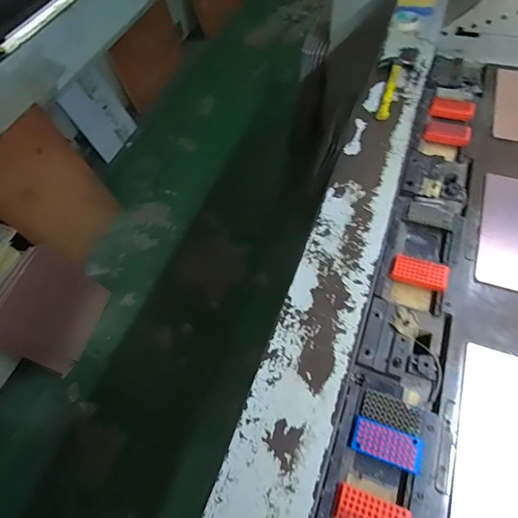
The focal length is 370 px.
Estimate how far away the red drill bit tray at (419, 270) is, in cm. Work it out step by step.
Opposite edges: (391, 266), (448, 281)
Actual span ~ 12.9 cm
Span in the image = sqrt((448 - 391)**2 + (281 - 266)**2) = 59 px
Distance from the camera = focal length * actual span / span in the image = 370 * 12.9 / 59 = 80.9 cm
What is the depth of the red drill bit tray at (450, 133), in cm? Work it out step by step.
Opposite edges: (424, 130), (471, 138)
Actual span ~ 13.6 cm
Span in the image = sqrt((471 - 424)**2 + (138 - 130)**2) = 48 px
Distance from the camera = focal length * actual span / span in the image = 370 * 13.6 / 48 = 104.8 cm
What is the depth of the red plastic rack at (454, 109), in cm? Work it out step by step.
Opposite edges: (429, 106), (475, 113)
Actual span ~ 13.6 cm
Span in the image = sqrt((475 - 429)**2 + (113 - 106)**2) = 47 px
Distance from the camera = focal length * actual span / span in the image = 370 * 13.6 / 47 = 107.1 cm
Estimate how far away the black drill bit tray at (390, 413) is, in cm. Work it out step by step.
Opposite edges: (362, 400), (422, 423)
Actual span ~ 11.6 cm
Span in the image = sqrt((422 - 362)**2 + (423 - 400)**2) = 64 px
Distance from the camera = focal length * actual span / span in the image = 370 * 11.6 / 64 = 67.1 cm
